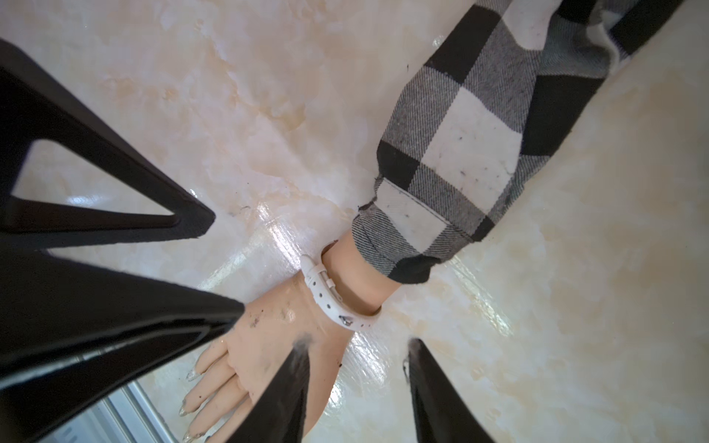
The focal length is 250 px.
How far does the hand need to go straight ahead to be even with the plaid sleeve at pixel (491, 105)? about 6.2 centimeters
Is the gripper lined up with the plaid sleeve to within 5 centimeters? nope
